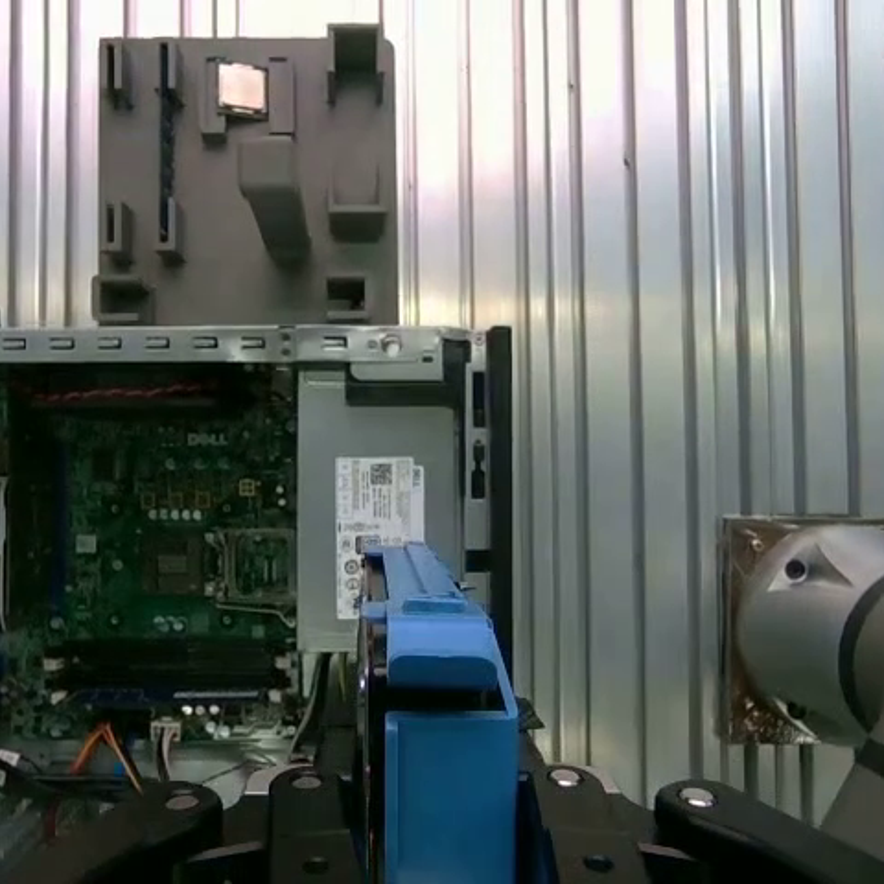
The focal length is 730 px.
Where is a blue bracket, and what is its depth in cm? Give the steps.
Position in the image: (450, 759)
Opposite edges: (385, 719), (517, 708)
Apparent size = sqrt((517 - 385)^2 + (719 - 708)^2) = 132 px
Physical size ≈ 2.2 cm
Distance from the camera = focal length * physical size / apparent size = 730 * 2.2 / 132 = 12.2 cm
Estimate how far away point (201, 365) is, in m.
0.349
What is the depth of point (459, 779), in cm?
11.6
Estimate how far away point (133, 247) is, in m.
0.504
